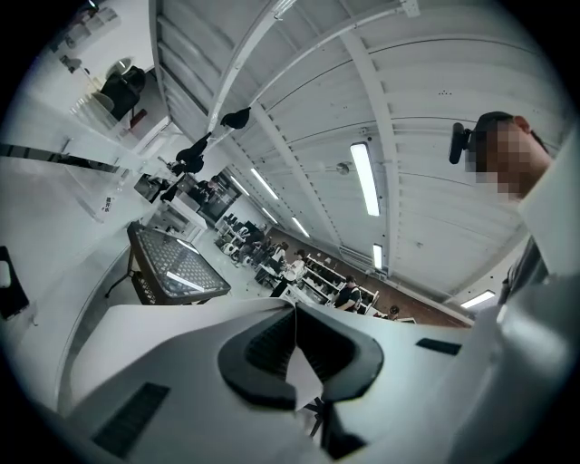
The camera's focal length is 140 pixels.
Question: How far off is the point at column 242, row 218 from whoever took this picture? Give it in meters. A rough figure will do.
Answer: About 4.20 meters

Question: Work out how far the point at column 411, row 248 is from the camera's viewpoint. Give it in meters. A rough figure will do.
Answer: About 2.24 meters

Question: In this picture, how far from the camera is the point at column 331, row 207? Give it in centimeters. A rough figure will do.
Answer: About 310 centimeters

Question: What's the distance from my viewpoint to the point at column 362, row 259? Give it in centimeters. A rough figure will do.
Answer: About 361 centimeters

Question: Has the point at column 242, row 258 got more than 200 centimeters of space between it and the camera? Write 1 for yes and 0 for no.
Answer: 1

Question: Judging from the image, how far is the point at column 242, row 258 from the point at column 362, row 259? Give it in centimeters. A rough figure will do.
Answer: About 368 centimeters

